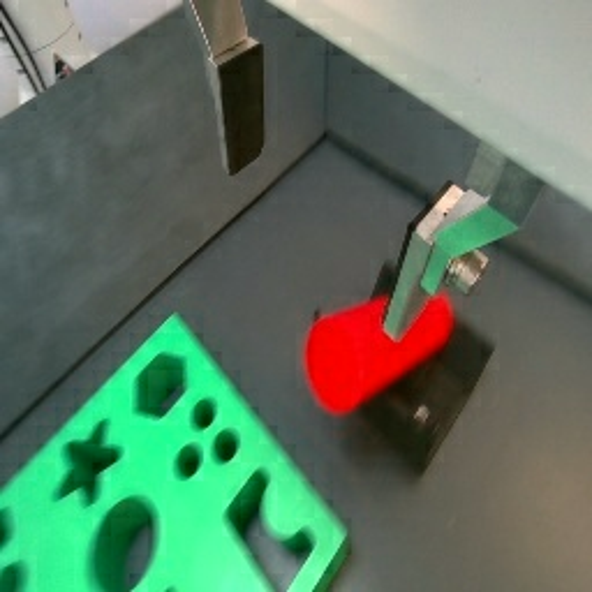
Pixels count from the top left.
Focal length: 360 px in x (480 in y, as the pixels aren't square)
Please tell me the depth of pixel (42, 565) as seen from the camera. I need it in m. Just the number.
0.274
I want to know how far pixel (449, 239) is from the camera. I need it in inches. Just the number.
3.9
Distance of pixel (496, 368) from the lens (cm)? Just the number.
34.5
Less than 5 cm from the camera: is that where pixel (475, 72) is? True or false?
false
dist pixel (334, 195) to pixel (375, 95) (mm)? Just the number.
120
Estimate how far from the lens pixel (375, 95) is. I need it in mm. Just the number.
498
